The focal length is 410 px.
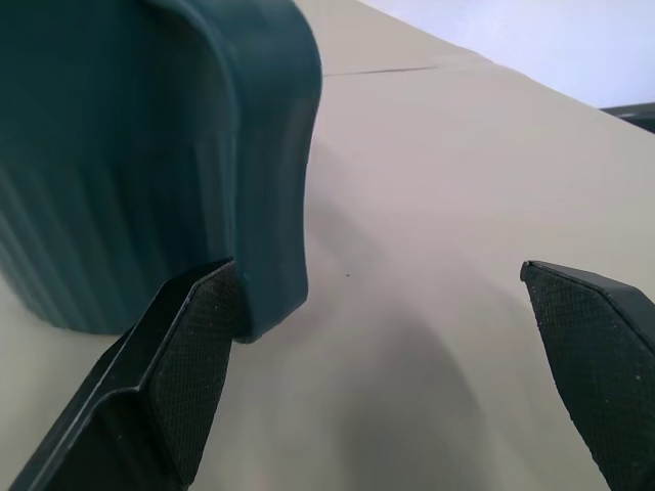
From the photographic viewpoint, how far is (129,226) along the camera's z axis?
3.33 inches

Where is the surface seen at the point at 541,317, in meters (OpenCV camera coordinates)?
(0.049, 0.016, 0.090)

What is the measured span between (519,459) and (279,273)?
0.07 metres

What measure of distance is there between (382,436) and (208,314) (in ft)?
0.17

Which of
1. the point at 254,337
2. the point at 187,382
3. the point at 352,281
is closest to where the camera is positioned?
the point at 187,382

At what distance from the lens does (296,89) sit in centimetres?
7.0

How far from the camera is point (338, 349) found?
11.0cm

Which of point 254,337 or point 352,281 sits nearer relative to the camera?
point 254,337

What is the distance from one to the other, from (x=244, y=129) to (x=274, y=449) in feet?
0.23

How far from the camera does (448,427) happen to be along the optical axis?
97 millimetres

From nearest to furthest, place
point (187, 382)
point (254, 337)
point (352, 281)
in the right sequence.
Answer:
point (187, 382) → point (254, 337) → point (352, 281)

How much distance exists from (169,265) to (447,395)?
0.08 m

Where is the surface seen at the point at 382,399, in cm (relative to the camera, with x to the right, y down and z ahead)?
(1.5, 3.9, 10.1)

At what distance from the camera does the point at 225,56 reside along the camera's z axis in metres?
0.06

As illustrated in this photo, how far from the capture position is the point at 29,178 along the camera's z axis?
0.07m

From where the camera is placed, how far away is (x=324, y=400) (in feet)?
0.33

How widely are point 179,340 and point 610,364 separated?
0.07 m

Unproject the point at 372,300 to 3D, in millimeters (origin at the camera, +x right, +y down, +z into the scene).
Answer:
(15, 17, 125)

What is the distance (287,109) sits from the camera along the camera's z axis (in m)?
0.07

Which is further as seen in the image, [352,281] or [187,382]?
[352,281]

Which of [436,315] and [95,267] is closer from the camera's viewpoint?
[95,267]

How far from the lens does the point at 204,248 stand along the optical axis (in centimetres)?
8.8
